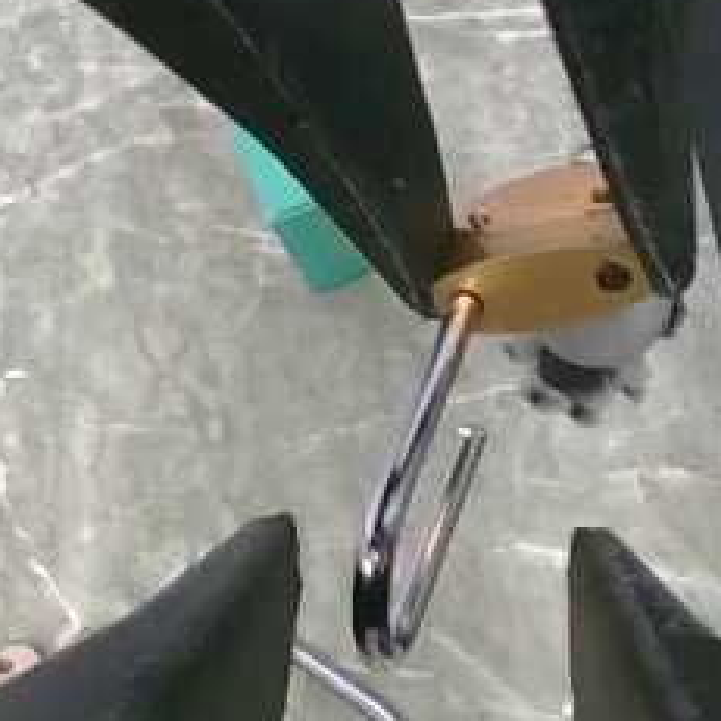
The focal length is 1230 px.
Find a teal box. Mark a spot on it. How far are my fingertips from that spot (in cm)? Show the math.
Where the fingertips would meet: at (431, 556), depth ≈ 14.9 cm
Teal box: at (319, 260), depth ≈ 45.5 cm
Forward = object depth - fingertip depth = 45.5 - 14.9 = 30.6 cm
Right of the fingertips ≈ -5.4 cm
Down from the fingertips ≈ -7.3 cm
Straight-line distance = √(forward² + right² + down²) = √(30.6² + (-5.4)² + (-7.3)²) = 31.9 cm
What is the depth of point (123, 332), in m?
0.484
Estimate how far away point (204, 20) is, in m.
0.124
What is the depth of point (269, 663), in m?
0.129
